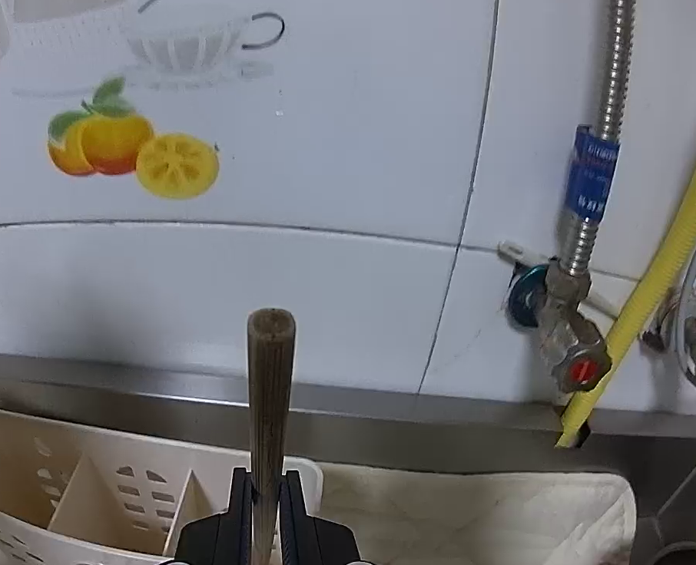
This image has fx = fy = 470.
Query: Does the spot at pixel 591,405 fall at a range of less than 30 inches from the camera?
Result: Yes
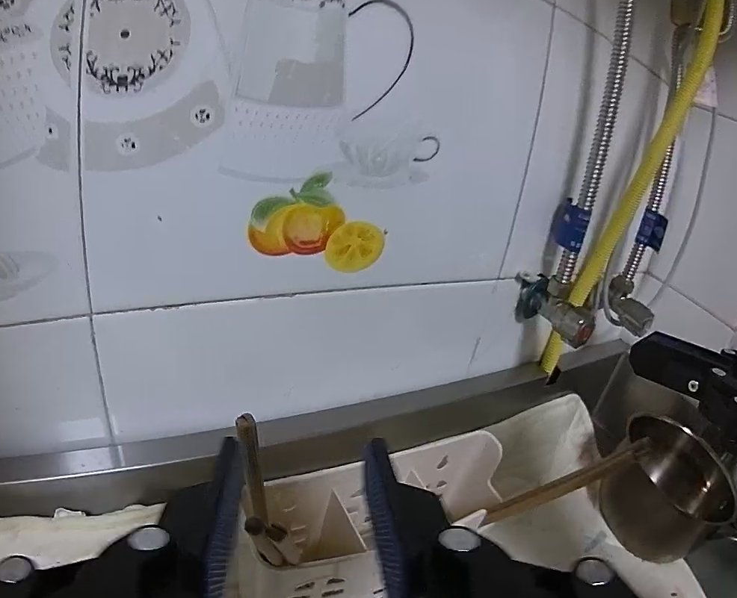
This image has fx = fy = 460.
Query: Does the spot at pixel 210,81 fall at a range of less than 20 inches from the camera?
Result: Yes
